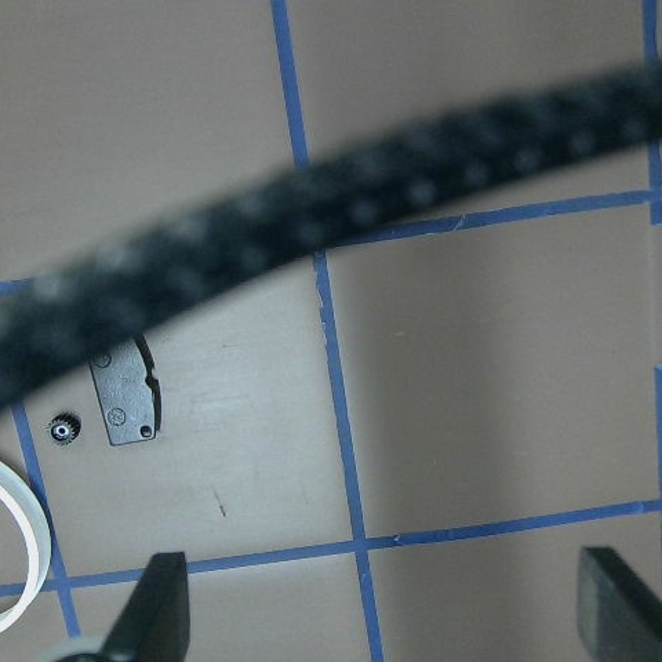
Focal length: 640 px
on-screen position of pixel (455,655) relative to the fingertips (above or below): Below.
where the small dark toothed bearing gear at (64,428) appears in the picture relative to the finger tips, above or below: Above.
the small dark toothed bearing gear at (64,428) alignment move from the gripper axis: Left 8 in, down 2 in.
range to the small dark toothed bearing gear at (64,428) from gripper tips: 15 in.
